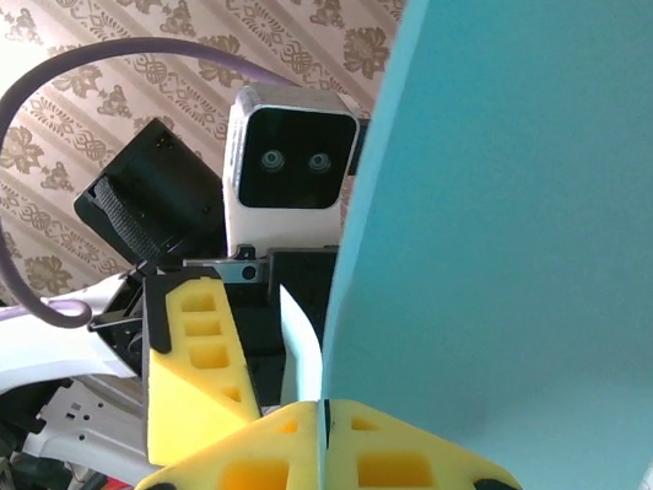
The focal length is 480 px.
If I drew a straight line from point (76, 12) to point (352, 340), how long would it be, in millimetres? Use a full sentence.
A straight line from point (76, 12) to point (352, 340) would be 662 mm long.
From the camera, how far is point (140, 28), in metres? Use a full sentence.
The distance from the camera to point (140, 28) is 0.615 m.
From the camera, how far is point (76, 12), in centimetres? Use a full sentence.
In camera coordinates, point (76, 12) has a depth of 59.8 cm.
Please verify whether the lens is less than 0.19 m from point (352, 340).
Yes
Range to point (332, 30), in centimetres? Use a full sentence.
Point (332, 30) is at a depth of 64.1 cm.
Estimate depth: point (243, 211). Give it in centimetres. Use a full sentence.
Looking through the camera, point (243, 211) is about 19.3 cm away.
